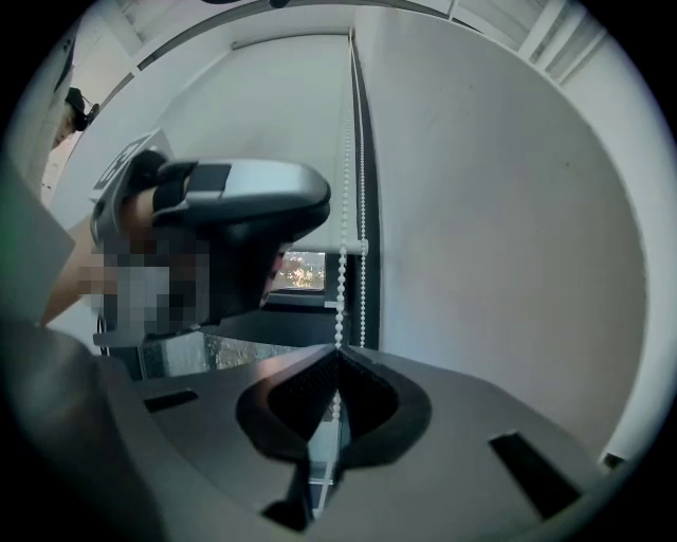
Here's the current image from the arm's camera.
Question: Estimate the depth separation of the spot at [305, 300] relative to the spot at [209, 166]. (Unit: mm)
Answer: 190

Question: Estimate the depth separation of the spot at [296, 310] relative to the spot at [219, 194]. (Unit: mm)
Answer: 197

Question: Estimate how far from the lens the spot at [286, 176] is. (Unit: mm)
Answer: 79

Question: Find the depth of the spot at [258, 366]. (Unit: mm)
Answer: 67

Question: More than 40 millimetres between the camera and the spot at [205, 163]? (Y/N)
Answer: Y

